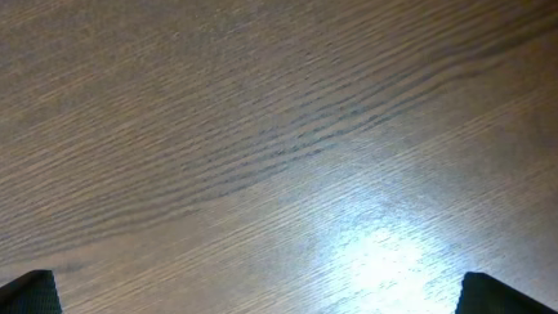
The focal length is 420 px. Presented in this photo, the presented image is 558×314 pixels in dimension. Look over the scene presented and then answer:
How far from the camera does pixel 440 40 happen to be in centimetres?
24.9

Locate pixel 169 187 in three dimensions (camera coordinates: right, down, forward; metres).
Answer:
(-0.064, 0.017, 0.240)

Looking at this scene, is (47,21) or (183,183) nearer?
(47,21)

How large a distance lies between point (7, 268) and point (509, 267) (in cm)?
32.6

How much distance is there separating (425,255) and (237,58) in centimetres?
18.0

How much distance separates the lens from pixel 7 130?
0.701 ft

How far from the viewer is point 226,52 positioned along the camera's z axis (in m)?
0.226

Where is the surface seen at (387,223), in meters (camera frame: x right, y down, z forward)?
(0.069, 0.042, 0.275)

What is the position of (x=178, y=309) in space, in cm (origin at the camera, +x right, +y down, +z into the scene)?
(-6.3, 9.6, 26.2)

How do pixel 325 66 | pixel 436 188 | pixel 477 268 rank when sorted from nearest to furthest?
1. pixel 325 66
2. pixel 436 188
3. pixel 477 268

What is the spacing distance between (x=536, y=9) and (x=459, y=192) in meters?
0.121

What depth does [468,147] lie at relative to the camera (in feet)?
0.891

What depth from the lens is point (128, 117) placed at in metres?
0.225

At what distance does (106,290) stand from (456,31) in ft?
0.854

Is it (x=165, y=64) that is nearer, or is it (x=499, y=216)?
(x=165, y=64)

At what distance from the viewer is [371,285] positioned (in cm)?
28.5

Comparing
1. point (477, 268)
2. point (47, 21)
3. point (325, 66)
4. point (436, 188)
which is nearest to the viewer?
point (47, 21)

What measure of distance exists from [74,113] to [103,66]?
0.101 feet

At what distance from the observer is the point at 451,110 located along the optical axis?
262 mm

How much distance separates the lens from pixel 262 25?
226 mm

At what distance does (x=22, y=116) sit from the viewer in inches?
8.41

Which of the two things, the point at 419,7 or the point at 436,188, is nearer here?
the point at 419,7

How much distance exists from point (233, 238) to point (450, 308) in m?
0.164
